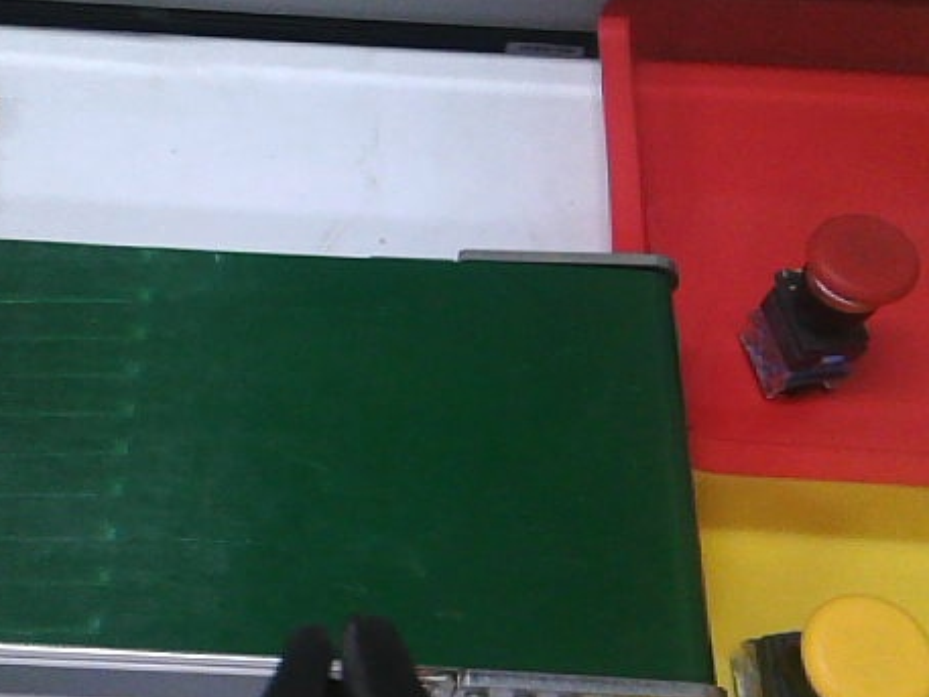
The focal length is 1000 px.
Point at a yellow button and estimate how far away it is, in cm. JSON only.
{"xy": [869, 657], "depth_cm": 29.5}
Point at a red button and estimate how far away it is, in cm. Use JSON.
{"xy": [864, 265], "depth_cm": 35.5}
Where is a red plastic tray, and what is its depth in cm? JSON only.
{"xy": [771, 108], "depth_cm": 48.7}
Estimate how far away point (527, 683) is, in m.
0.297
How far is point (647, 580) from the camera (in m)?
0.312
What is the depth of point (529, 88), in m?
0.494
